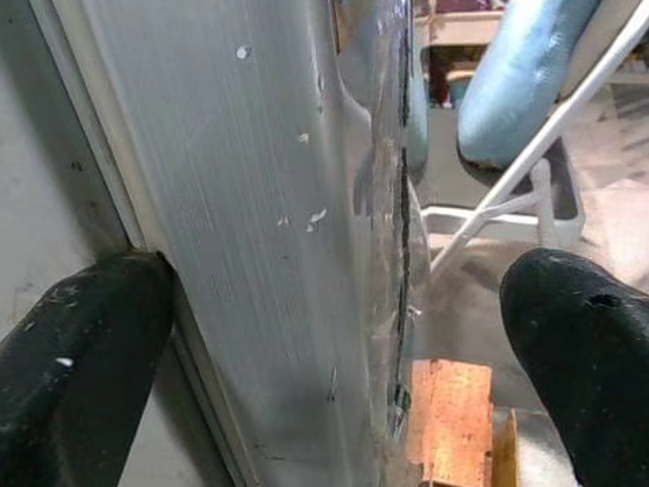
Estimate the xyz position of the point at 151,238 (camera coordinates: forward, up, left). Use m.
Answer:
(0.092, 0.001, 0.029)

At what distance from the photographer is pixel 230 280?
3.71 inches

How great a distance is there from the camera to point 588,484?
0.255 ft

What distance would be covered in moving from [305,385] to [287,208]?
0.135 feet

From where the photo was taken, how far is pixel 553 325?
0.089m

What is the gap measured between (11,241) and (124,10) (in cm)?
4.8

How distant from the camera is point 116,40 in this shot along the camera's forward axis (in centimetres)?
7.2

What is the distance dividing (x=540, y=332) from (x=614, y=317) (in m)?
0.022

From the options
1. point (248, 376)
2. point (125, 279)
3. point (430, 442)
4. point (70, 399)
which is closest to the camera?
point (70, 399)

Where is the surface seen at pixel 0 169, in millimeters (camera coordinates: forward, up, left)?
(92, 13, 55)

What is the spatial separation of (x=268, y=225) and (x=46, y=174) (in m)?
0.038

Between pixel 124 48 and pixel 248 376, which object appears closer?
pixel 124 48

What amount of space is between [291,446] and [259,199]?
0.066 metres

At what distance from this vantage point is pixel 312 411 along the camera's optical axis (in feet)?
0.380

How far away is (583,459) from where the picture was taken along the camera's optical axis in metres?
0.078

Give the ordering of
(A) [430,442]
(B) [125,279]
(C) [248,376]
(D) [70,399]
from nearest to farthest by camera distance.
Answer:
(D) [70,399] < (B) [125,279] < (C) [248,376] < (A) [430,442]

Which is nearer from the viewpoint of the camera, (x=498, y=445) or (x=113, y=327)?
(x=113, y=327)

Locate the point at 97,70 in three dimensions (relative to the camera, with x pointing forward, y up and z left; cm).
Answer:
(7.5, 2.4, 3.1)

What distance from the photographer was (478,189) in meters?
0.827

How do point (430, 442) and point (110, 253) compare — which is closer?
point (110, 253)

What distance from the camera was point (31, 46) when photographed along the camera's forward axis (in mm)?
74

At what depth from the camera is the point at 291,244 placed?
9.0 centimetres
